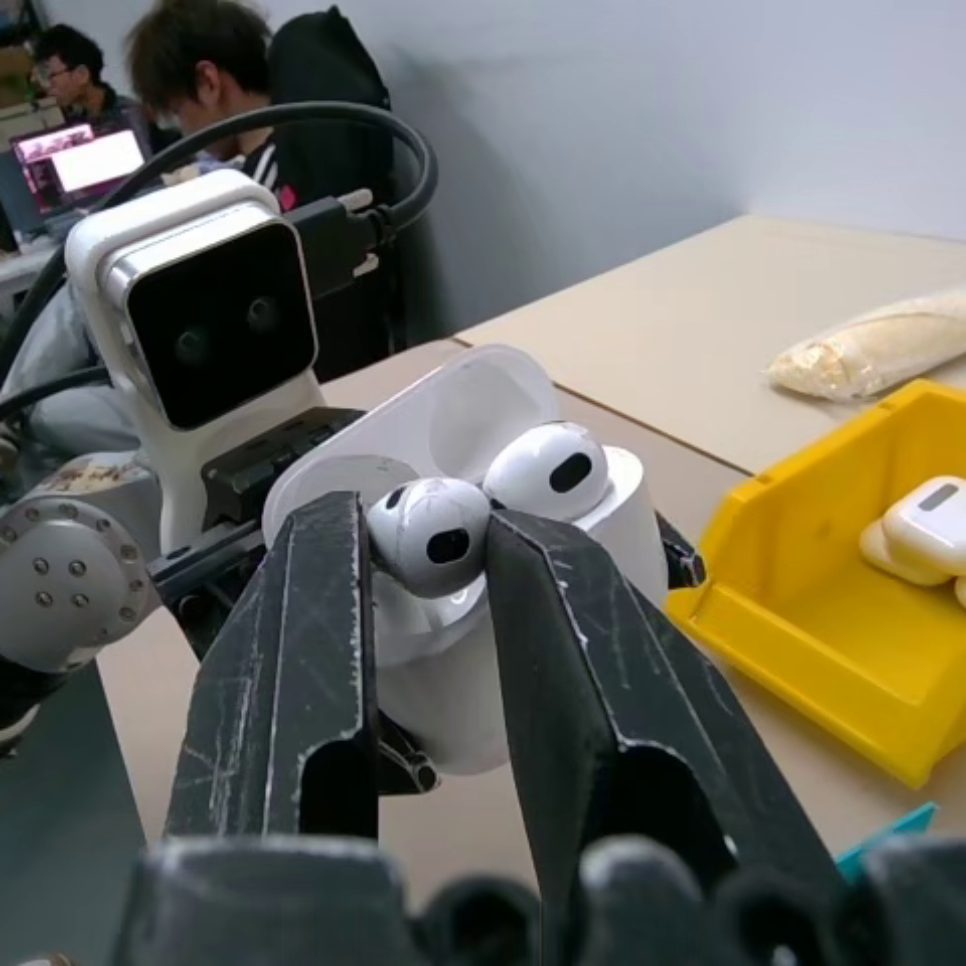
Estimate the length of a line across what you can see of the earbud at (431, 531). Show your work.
Actual span ~ 1.4 cm
Endpoints: (415, 481), (452, 592)
Apparent span = sqrt((452 - 415)**2 + (592 - 481)**2) = 117 px
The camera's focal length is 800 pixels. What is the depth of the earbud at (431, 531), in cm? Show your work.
Depth = focal length * actual span / apparent span = 800 * 1.4 / 117 = 9.6 cm
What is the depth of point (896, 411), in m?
0.355
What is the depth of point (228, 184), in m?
0.176
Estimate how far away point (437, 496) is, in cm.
9.6
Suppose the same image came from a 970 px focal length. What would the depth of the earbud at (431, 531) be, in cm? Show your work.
Depth = focal length * actual span / apparent span = 970 * 1.4 / 117 = 11.6 cm
